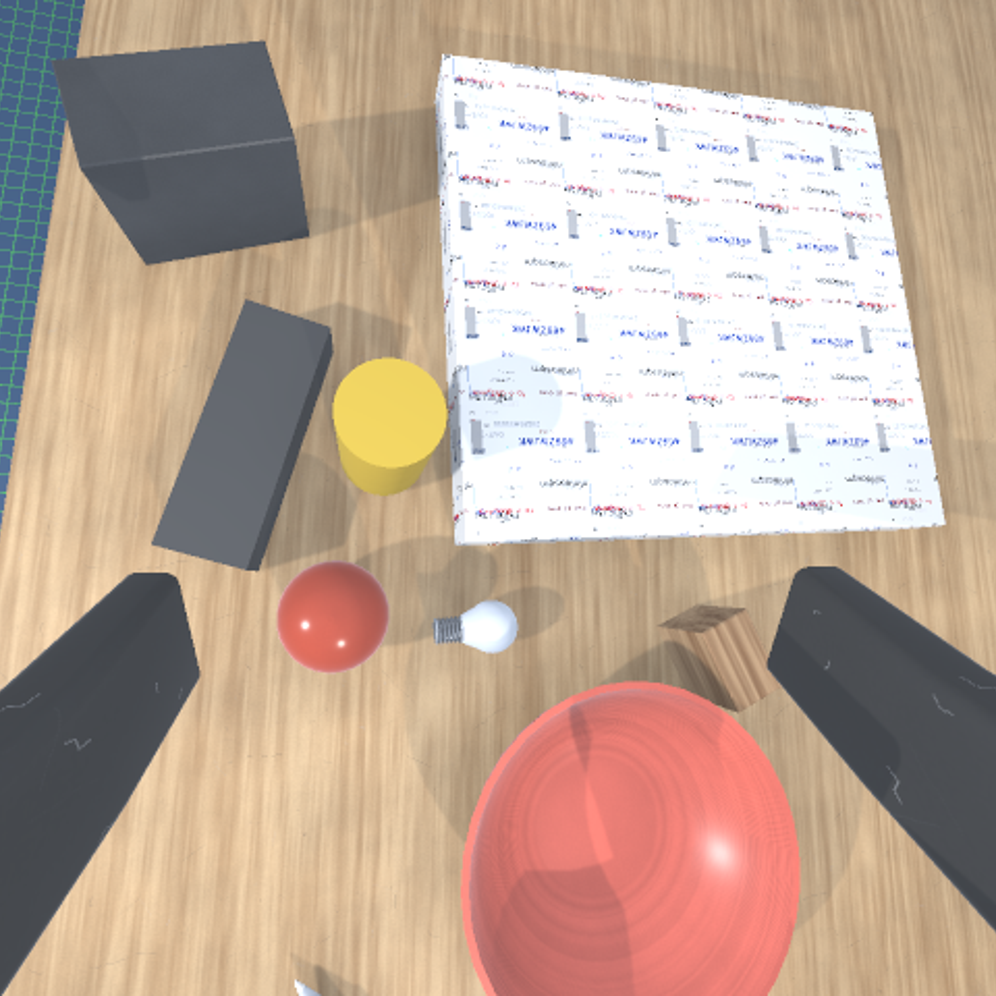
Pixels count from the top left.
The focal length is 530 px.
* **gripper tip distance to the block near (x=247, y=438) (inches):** 6.4
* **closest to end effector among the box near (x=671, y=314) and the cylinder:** cylinder
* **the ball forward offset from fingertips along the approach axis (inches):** 3.4
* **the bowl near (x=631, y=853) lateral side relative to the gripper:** right
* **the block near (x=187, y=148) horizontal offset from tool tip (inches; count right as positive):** -4.0
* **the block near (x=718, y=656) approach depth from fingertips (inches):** 4.0
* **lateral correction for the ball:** left
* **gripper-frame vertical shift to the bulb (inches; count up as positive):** -3.4
